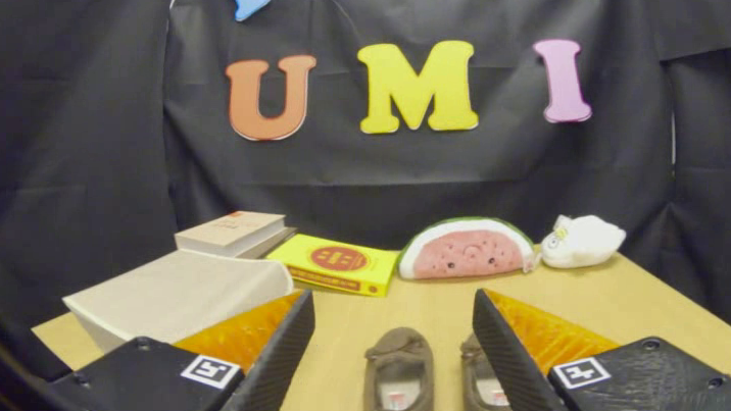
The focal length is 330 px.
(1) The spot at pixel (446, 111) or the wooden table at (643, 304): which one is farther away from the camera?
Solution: The spot at pixel (446, 111).
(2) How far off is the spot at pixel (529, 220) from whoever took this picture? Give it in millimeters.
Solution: 960 millimeters.
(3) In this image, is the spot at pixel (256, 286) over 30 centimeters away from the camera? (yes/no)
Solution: Yes.
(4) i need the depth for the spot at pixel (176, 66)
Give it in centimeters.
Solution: 101.6 centimeters.
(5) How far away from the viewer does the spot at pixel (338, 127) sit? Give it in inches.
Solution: 39.5 inches.
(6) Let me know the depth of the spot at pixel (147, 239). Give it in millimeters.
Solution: 995 millimeters.
